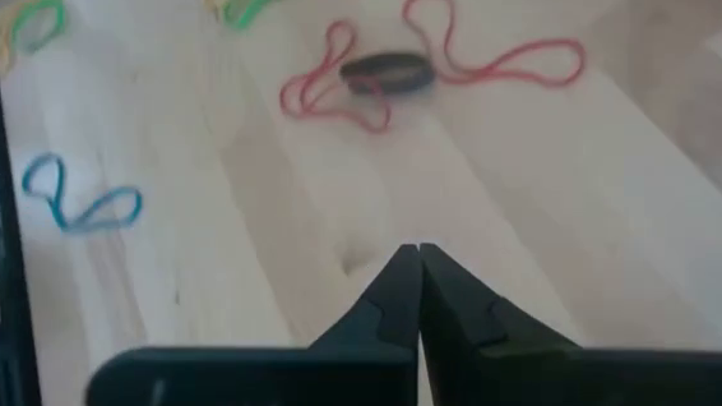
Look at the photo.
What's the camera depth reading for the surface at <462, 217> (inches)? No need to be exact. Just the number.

9

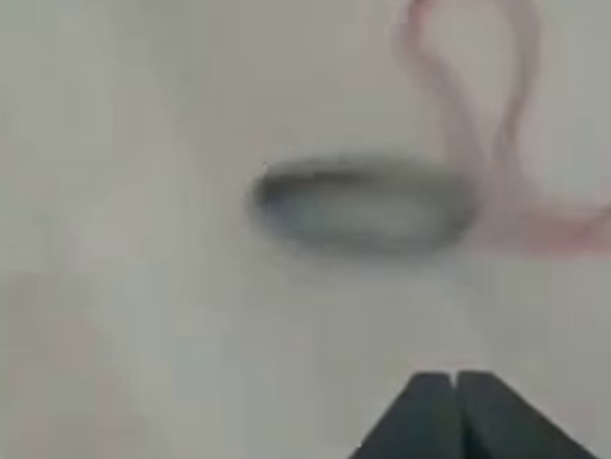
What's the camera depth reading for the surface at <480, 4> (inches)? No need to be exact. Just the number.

11

